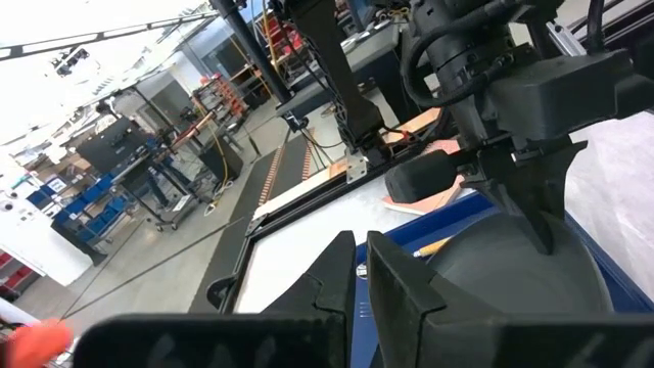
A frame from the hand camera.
(1) Does the camera see the point at 365,292 from a shorter distance than the point at 96,73?
Solution: Yes
(2) How far back from the lens is the point at 99,162? A rough figure will do. Use a full sentence.
Solution: The distance from the camera to the point at 99,162 is 4.3 metres.
(3) Which is more close to camera, the point at 346,53 or the point at 614,44? Use a full sentence.
Solution: Of the point at 346,53 and the point at 614,44, the lower depth value goes to the point at 614,44.
(4) distance from camera to the point at 369,38? A rough figure will do. Use a full sentence.
Solution: The distance between the lens and the point at 369,38 is 1.2 metres.
